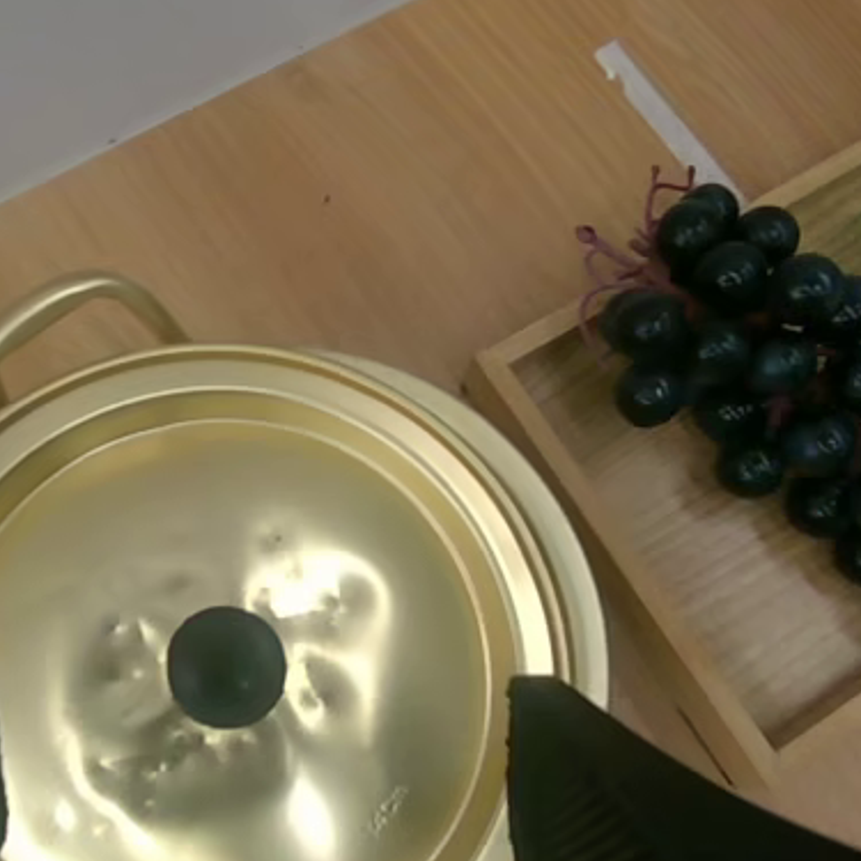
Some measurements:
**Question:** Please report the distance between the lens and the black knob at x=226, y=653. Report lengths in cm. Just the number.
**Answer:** 18.9

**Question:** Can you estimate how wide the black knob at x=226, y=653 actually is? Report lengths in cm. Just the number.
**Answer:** 2.5

